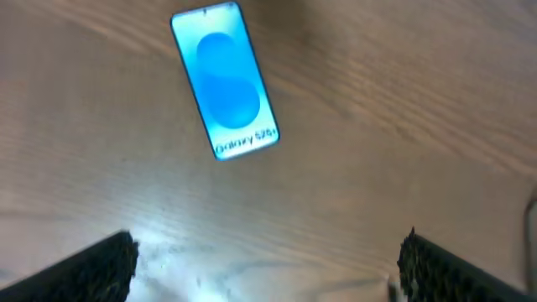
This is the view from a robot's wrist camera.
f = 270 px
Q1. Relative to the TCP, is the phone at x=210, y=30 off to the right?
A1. No

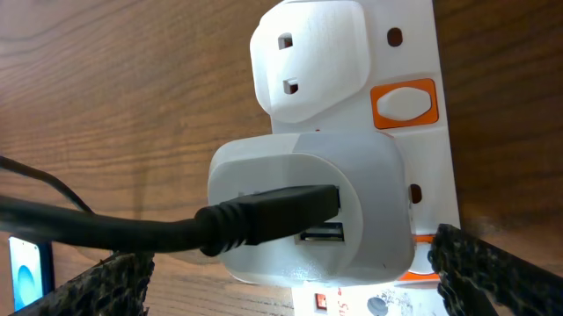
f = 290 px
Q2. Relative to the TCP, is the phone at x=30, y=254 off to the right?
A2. No

